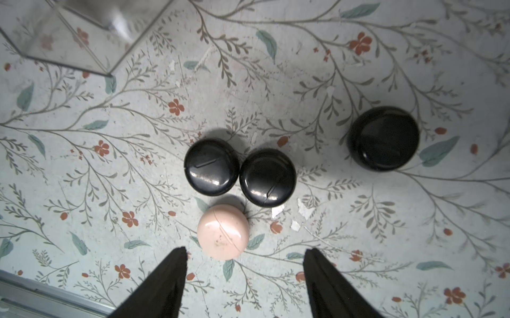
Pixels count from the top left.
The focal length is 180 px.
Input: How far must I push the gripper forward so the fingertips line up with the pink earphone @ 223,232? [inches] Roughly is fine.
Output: It's 2 in.
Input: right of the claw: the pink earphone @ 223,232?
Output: no
